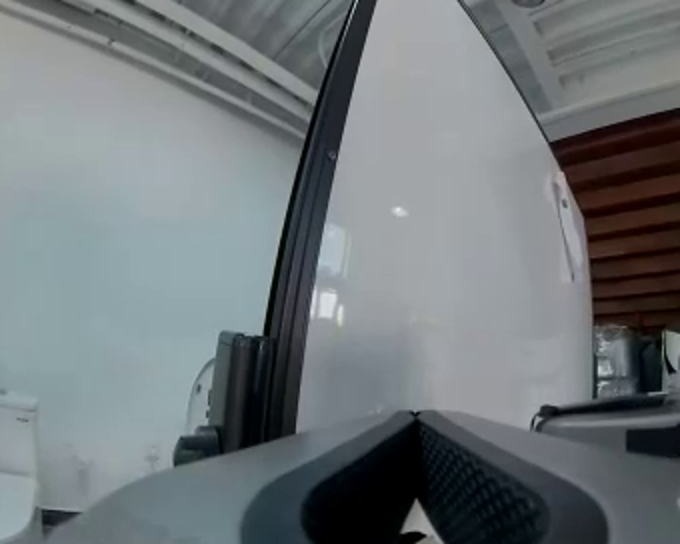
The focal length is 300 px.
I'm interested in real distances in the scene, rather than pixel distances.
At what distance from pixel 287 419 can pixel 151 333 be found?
164.5cm

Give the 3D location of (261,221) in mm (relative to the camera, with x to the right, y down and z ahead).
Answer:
(-503, -317, 1906)

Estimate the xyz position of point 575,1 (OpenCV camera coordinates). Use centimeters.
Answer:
(112.7, -139.9, 89.5)

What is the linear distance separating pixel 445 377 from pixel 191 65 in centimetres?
207.2

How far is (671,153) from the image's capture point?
121.9 centimetres

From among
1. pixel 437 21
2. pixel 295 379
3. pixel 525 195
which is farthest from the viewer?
pixel 525 195

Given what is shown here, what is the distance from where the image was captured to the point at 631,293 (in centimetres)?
193.9

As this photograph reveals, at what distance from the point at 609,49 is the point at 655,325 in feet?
8.046

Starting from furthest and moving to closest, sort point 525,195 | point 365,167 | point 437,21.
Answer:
point 525,195 > point 437,21 > point 365,167

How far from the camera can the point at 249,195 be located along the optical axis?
1.861m

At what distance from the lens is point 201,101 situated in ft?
5.482

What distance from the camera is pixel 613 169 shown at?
1.547 m

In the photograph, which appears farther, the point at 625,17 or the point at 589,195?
the point at 589,195

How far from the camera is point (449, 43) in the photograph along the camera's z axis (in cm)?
32.5

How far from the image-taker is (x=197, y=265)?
1650mm

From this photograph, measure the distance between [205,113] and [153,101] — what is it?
0.313 meters

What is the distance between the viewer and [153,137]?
4.955ft

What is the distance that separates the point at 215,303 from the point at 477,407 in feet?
5.418

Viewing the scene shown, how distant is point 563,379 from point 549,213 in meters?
0.378

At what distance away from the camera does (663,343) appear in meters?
1.449

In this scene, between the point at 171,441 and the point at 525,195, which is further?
the point at 171,441

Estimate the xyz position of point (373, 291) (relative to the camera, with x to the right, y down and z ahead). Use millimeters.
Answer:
(22, 13, 203)
